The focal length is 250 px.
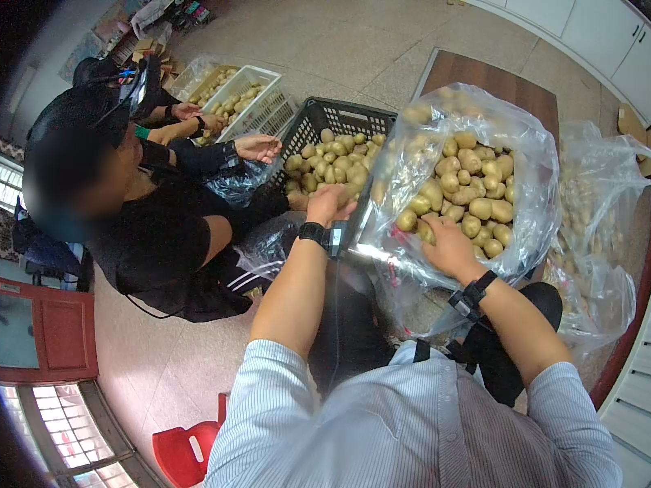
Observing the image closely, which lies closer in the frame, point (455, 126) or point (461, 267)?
point (461, 267)

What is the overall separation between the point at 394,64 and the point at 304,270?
1.318 metres

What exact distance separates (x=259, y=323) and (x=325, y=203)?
25.5cm

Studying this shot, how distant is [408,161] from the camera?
0.544 meters

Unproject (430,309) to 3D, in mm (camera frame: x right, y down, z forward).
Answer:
(360, 228, 789)

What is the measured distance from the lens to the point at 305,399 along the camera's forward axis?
26.2cm

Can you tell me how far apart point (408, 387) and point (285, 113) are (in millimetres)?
1190

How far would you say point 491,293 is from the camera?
33.0 centimetres

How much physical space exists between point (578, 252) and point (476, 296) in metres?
0.597

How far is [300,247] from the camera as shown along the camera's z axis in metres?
0.423

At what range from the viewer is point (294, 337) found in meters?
0.335

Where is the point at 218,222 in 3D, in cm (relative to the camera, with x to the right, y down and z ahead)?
(-24.3, -4.9, 52.8)

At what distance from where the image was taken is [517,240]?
16.79 inches

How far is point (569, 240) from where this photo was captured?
0.526 m

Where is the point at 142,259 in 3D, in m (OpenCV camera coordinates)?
(-0.493, 0.037, 0.536)

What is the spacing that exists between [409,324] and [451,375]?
0.514m

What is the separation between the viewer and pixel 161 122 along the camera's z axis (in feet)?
2.815

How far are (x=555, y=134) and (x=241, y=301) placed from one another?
3.910 feet

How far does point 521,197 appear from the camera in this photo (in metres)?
0.443
